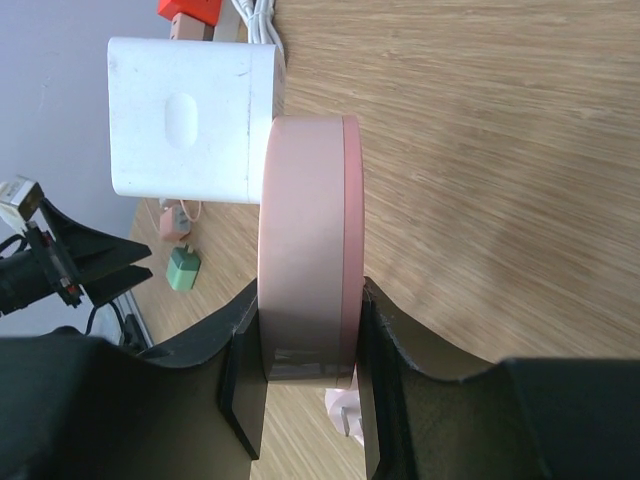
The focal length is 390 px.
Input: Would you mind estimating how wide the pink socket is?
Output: approx. 2.8 centimeters
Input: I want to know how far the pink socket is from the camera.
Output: approx. 10.3 centimeters
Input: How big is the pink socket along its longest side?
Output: approx. 8.3 centimeters
